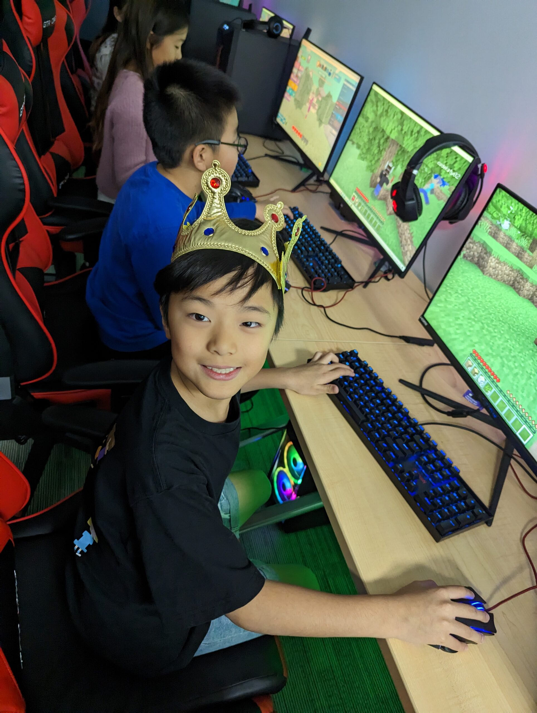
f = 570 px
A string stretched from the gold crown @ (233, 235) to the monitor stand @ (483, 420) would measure 0.562 m.
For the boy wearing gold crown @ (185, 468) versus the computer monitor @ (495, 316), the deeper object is the computer monitor.
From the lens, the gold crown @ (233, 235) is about 0.753 m away.
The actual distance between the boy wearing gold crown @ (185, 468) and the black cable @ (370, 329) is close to 0.608 m.
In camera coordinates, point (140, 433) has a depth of 0.699 m.
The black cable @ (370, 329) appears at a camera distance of 1.175 m.
